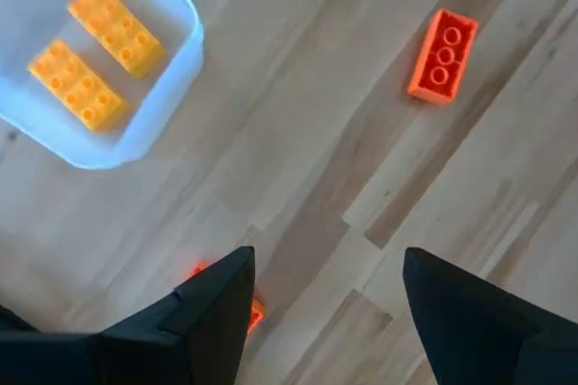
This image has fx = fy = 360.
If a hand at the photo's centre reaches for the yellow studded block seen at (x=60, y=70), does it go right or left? left
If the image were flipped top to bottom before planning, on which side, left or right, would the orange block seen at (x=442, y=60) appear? right
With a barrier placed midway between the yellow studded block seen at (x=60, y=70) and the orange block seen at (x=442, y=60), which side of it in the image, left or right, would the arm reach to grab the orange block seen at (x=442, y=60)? right
